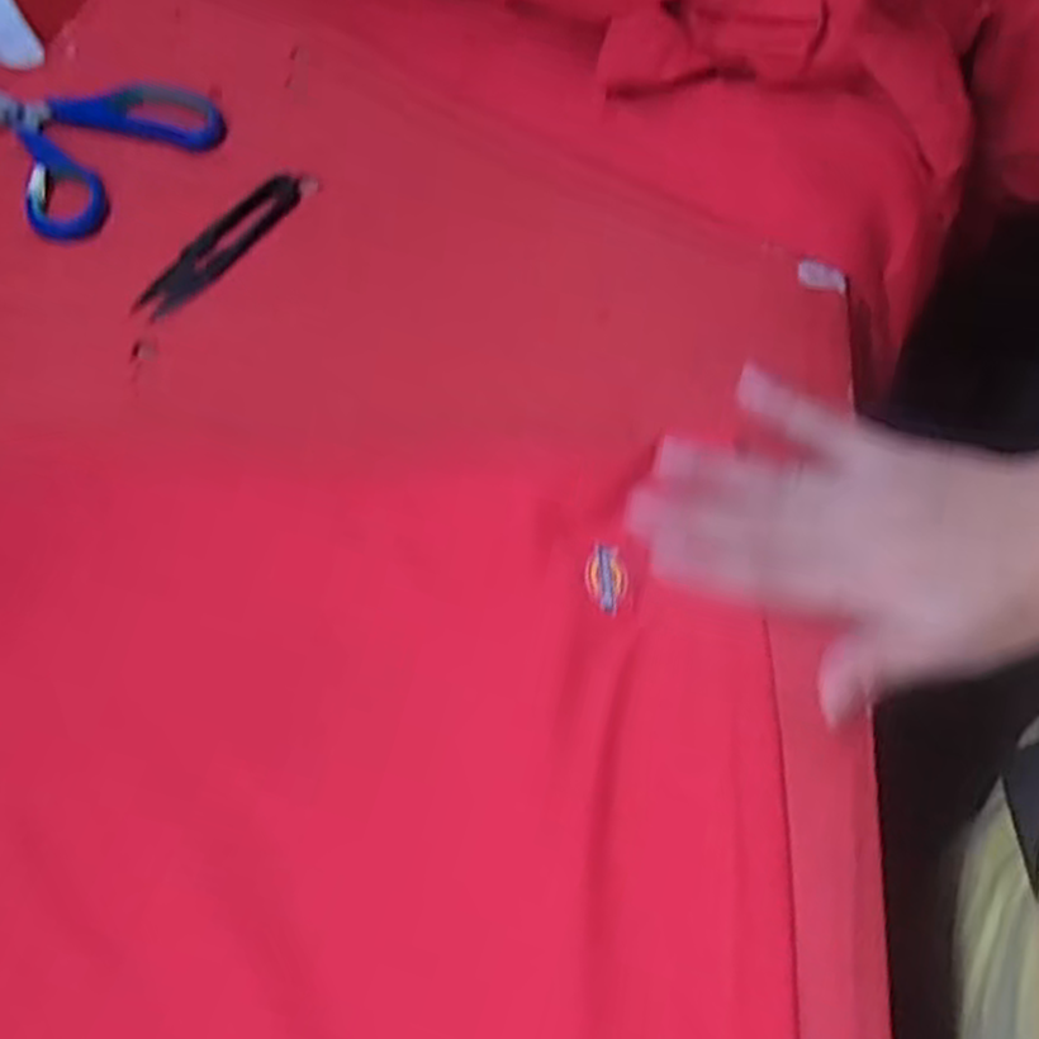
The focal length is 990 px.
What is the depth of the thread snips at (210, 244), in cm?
47.4
